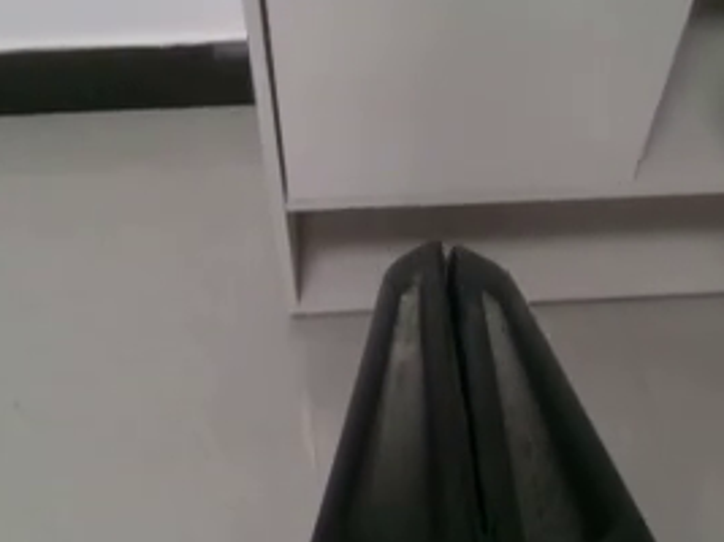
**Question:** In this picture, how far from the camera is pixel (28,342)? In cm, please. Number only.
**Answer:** 64.0

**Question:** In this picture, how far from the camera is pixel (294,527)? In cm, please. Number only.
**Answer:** 56.3

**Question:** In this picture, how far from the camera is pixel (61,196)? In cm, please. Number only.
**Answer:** 72.2

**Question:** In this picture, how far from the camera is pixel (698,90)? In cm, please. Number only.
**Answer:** 61.0

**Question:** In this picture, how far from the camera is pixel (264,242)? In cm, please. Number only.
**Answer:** 70.0

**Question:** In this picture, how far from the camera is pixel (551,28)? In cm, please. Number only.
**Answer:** 47.4

